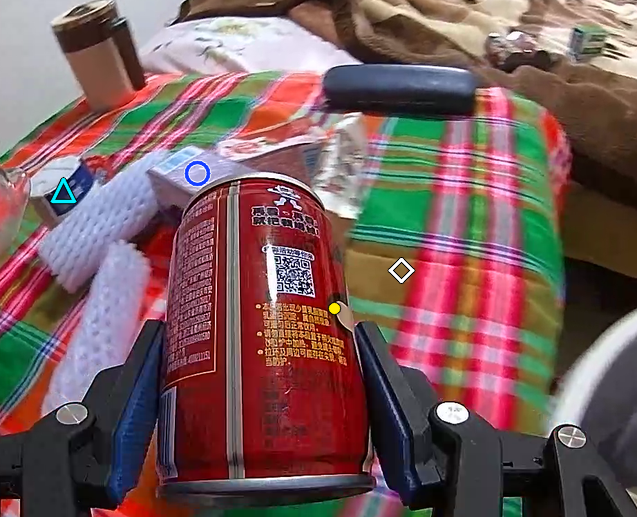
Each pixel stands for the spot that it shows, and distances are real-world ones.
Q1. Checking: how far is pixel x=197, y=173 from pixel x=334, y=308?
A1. About 6.4 inches.

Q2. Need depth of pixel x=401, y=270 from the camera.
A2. About 9.2 inches.

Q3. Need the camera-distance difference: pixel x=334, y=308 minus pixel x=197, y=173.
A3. About -5.2 inches.

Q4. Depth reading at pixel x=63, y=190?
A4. About 9.2 inches.

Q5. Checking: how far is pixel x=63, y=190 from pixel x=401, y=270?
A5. About 8.4 inches.

